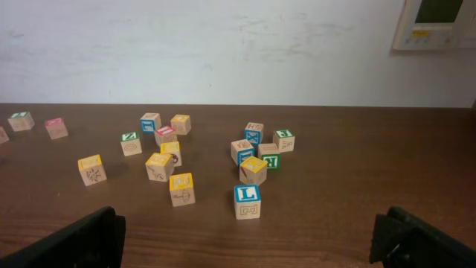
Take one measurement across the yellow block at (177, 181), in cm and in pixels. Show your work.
Physical span ≈ 3.0 cm
Edges: (169, 183), (191, 180)
Apparent span = √((191 - 169)² + (183 - 180)²) = 22 px
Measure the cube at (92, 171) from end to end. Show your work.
Physical span ≈ 4.1 cm
Edges: (87, 157), (96, 182)
Apparent span = √((96 - 87)² + (182 - 157)²) = 27 px
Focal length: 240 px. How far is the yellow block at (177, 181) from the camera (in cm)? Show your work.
Distance from the camera = focal length × physical span / apparent span = 240 × 3.0 / 22 = 32.7 cm
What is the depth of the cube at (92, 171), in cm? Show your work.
Distance from the camera = focal length × physical span / apparent span = 240 × 4.1 / 27 = 36.4 cm
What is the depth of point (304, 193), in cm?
35.2
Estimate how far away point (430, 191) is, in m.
0.352
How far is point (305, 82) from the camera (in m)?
0.598
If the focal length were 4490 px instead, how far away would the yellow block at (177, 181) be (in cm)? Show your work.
Distance from the camera = focal length × physical span / apparent span = 4490 × 3.0 / 22 = 612.3 cm
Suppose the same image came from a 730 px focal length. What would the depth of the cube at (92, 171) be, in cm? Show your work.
Distance from the camera = focal length × physical span / apparent span = 730 × 4.1 / 27 = 110.9 cm
